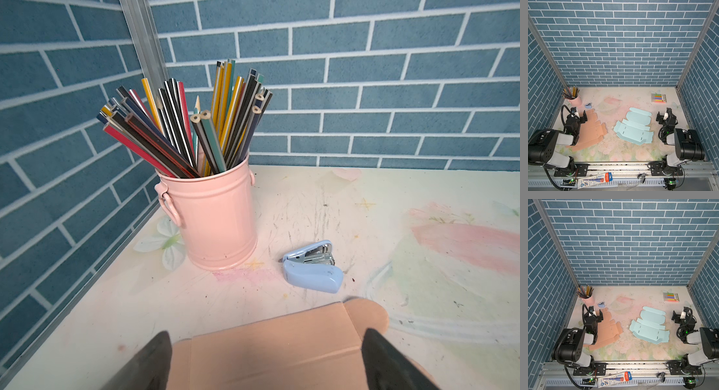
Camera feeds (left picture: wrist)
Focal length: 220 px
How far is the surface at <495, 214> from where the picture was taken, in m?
~0.299 m
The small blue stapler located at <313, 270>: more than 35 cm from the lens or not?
No
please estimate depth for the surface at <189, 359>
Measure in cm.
~17.8 cm
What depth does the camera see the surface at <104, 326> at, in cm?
~21.4 cm
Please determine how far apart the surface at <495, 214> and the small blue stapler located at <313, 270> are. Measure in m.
~0.293 m
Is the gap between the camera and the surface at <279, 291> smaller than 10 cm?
No
